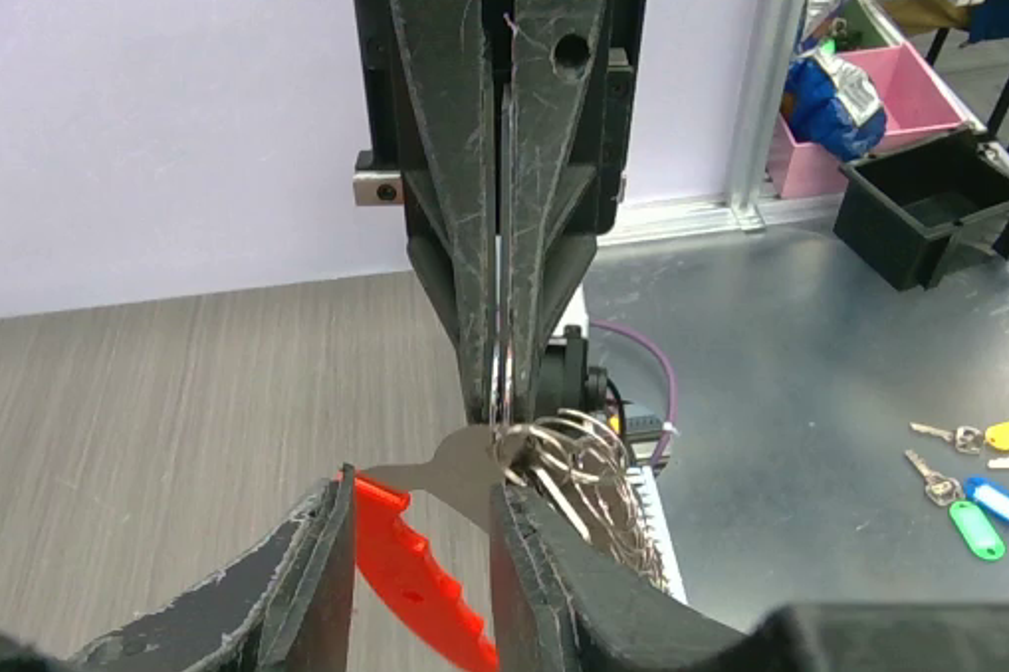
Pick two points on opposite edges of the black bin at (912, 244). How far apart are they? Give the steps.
Real size ≈ 13.2 cm
Opposite edges: (928, 139), (966, 266)
Apparent size = √((966 - 928)² + (266 - 139)²) = 133 px
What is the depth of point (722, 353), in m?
0.71
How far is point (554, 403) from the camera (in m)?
0.54
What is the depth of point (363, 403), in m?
0.73
